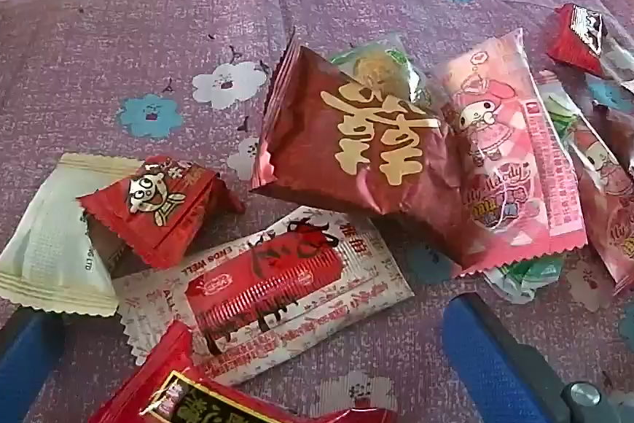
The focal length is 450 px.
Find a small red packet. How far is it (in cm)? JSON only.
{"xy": [157, 208], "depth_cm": 11.3}
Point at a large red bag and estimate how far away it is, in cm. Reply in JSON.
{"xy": [355, 142], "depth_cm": 11.4}
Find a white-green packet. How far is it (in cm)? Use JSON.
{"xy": [55, 251], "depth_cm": 10.2}
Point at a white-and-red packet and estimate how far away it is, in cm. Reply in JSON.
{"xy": [275, 295], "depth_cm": 10.6}
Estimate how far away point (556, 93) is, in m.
0.144
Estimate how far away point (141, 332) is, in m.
0.107
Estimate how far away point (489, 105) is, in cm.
12.6
